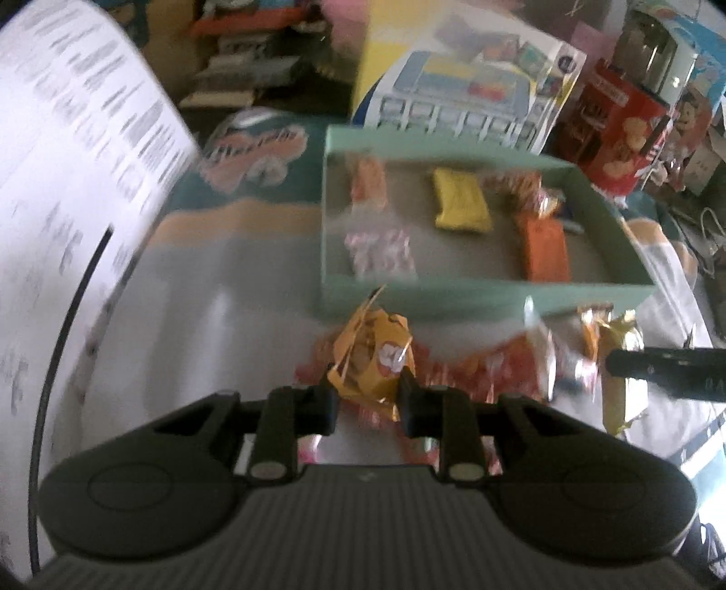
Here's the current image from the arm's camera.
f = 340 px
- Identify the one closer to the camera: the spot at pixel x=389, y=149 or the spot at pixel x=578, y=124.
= spot at pixel x=389, y=149
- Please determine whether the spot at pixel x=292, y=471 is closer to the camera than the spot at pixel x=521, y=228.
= yes
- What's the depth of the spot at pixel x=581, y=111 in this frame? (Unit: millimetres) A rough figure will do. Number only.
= 465
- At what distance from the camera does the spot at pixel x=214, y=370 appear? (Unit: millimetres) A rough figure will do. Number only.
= 245
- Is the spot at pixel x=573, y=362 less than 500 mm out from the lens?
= yes
